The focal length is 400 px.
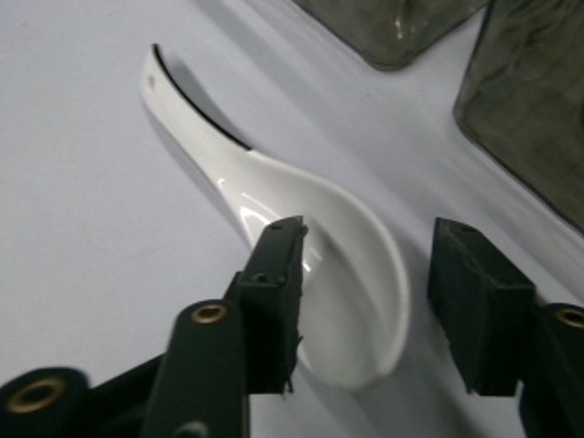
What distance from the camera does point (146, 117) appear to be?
148 mm

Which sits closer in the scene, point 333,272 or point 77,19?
point 333,272

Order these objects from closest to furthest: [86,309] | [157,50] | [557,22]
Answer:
[557,22]
[86,309]
[157,50]

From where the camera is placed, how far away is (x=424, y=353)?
0.101 m

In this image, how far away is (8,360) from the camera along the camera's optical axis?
0.395 feet

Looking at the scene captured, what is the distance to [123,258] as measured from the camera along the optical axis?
4.99 inches

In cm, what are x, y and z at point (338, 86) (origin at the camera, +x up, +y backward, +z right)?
(4.7, -13.9, 1.7)

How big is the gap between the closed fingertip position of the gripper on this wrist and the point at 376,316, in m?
0.021

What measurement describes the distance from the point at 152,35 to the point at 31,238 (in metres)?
0.089

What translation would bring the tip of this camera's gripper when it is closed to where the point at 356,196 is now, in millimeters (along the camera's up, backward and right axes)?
(16, -9, 1)

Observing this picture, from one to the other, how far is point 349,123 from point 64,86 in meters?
0.112

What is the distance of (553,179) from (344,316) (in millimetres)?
68

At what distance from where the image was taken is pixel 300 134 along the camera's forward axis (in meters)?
0.134

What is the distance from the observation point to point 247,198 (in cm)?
12.7

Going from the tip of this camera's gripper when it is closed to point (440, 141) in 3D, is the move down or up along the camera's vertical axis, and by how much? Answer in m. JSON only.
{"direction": "up", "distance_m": 0.034}

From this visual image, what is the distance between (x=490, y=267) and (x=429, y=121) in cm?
7.1

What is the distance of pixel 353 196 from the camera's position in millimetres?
112

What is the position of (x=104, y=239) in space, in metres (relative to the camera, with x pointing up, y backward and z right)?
(-0.007, -0.131, -0.059)

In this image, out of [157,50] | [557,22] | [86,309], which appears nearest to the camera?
[557,22]

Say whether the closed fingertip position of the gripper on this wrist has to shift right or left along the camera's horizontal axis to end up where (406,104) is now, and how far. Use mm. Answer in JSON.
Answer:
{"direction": "right", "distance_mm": 20}

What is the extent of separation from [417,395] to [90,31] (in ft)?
0.599

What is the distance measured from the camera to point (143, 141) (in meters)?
0.144

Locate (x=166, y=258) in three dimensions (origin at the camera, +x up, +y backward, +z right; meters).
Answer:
(-0.012, -0.124, -0.038)

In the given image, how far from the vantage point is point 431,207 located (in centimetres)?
11.6

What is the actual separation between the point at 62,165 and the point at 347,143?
10.0cm

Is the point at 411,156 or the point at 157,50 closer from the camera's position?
the point at 411,156
